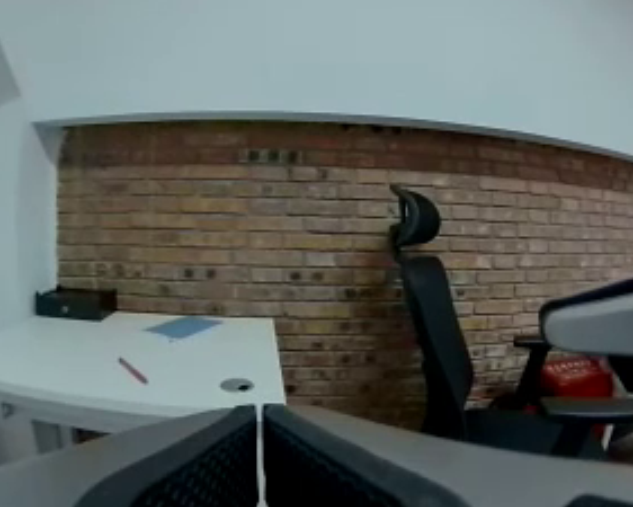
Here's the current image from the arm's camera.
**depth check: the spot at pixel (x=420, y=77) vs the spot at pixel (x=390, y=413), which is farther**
the spot at pixel (x=390, y=413)

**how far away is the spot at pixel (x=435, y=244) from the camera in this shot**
around 1247 mm

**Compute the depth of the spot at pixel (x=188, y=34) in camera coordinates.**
around 914 mm

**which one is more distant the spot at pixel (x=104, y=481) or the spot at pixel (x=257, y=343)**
the spot at pixel (x=257, y=343)

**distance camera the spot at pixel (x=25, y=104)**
around 806 mm

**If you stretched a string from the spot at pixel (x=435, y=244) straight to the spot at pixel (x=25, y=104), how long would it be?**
around 1511 mm

